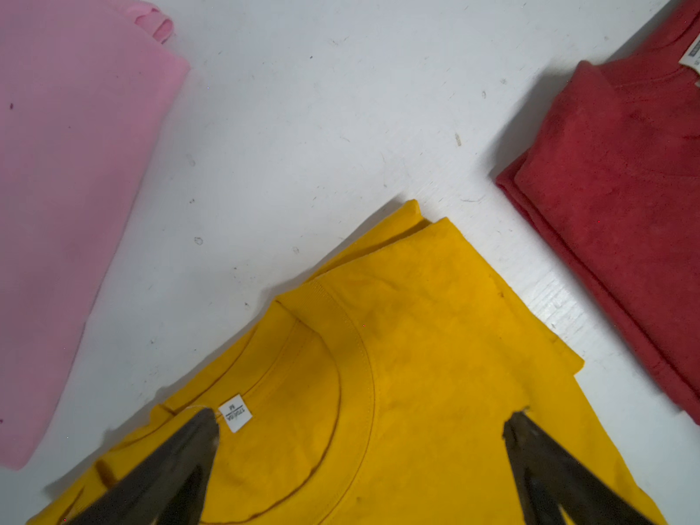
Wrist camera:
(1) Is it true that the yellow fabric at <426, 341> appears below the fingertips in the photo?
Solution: no
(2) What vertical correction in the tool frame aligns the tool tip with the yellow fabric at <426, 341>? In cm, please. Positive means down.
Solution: +2.6
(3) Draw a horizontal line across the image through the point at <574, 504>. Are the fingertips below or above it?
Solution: above
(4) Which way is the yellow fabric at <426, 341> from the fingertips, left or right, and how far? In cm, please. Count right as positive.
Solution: +3.5
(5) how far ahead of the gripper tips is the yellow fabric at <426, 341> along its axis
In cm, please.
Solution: 6.6
